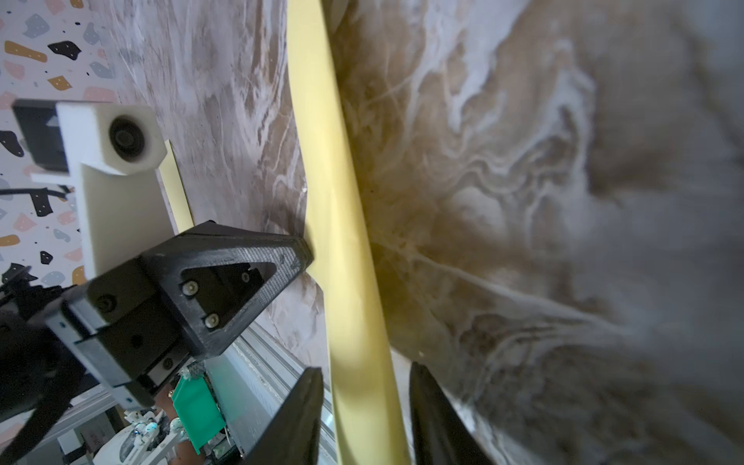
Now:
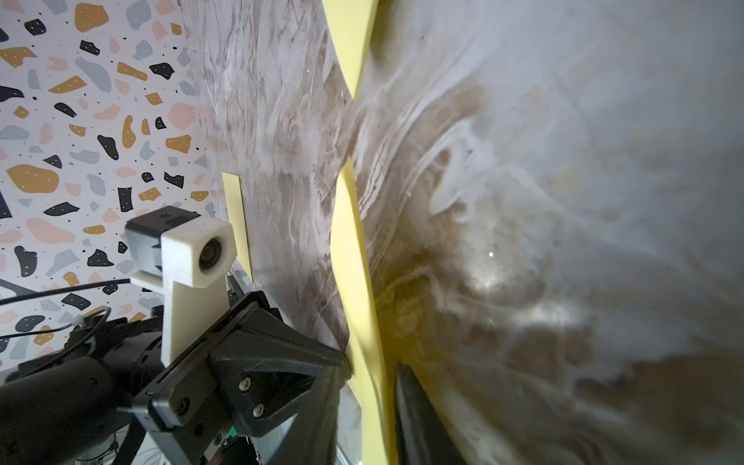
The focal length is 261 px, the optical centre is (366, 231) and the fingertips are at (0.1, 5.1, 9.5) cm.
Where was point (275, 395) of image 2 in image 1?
[232, 307]
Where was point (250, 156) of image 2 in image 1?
[175, 105]
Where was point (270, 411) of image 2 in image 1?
[226, 320]
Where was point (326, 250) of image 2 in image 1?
[260, 150]
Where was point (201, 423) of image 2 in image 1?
[139, 335]
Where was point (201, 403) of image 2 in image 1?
[133, 305]
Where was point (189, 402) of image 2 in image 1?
[115, 301]
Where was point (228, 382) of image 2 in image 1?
[168, 285]
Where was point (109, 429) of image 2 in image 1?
[35, 381]
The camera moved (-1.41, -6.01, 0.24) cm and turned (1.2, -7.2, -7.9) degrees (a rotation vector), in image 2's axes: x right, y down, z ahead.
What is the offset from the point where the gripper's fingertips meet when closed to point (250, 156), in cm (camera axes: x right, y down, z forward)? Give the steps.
Match in image 1: (175, 105)
Lens distortion: small
Without the rotation = (175, 105) rotated by (-1.2, 7.2, 7.9) degrees = (239, 100)
Disparity in y = 100 - 156 = -56 px
Pixels from centre = 100 - 231 = -131 px
Depth = (focal length × move down - pixels from centre × move ahead) / disparity = (261 × (-6.01) - (-131) × 0.24) / (-56) = (-1568.61 - (-31.44)) / (-56) = -1537.17 / (-56) = 27.4 cm
Right of the camera ≈ -12.3 cm
Down from the camera ≈ -7.3 cm
From the fingertips = (right, down, depth) - fingertips = (-12.3, -7.3, 27.4) - (0.1, 5.1, 9.5) = (-12.4, -12.4, 17.9) cm
Would closing now pinch that exact spot? no
